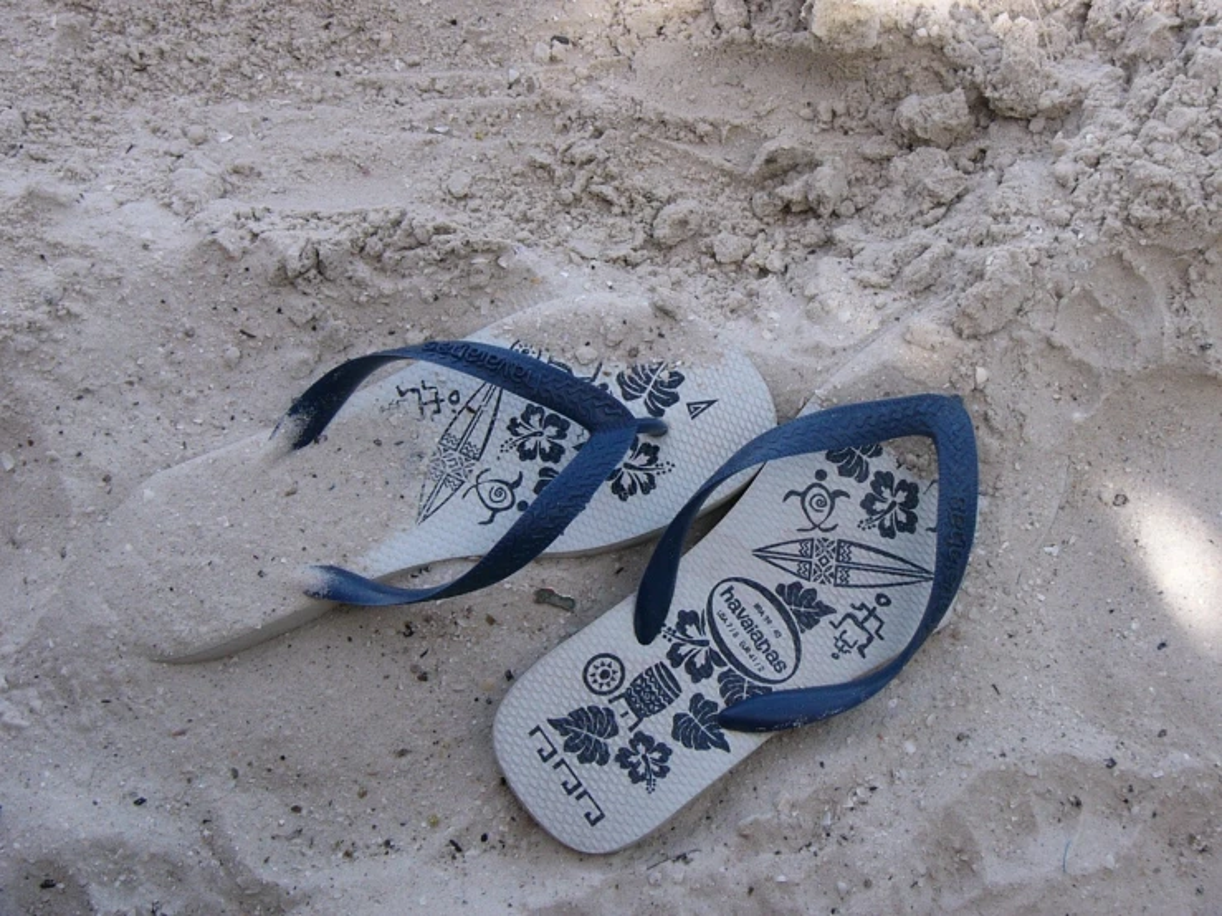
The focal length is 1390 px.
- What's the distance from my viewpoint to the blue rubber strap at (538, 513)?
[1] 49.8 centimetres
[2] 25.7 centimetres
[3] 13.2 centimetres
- 1
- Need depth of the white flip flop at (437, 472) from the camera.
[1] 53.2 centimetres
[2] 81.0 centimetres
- 1
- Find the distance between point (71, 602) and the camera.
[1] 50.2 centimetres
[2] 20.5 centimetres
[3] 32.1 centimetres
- 1
